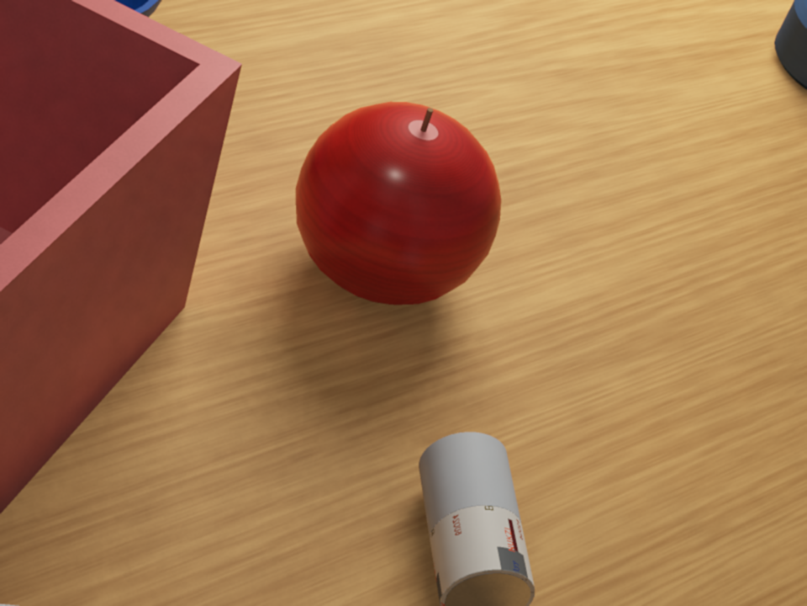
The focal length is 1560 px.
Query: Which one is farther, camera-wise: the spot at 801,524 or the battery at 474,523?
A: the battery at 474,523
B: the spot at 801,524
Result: B
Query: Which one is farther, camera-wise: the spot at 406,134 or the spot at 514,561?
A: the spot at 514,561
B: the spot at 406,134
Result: B
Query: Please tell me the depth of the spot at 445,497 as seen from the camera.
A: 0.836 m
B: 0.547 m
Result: B
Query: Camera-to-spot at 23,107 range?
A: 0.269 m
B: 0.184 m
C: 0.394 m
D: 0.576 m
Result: D
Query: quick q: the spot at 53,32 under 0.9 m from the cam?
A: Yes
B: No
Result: A
